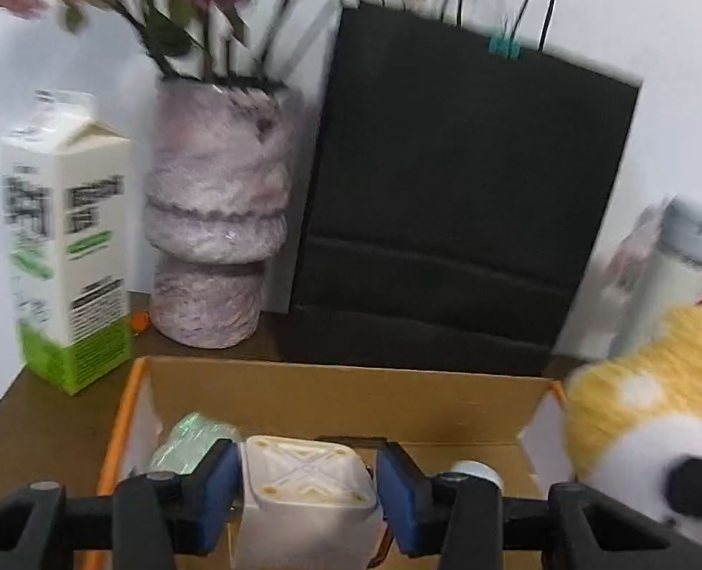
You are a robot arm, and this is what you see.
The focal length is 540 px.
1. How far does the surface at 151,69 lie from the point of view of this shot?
47.4 centimeters.
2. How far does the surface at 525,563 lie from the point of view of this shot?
32.5 centimeters.
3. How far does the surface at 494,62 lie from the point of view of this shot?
39.4 centimeters.
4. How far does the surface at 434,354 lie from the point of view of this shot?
49.2 centimeters.
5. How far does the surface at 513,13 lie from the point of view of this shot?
46.1 centimeters.
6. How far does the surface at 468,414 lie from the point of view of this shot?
42.0 centimeters.
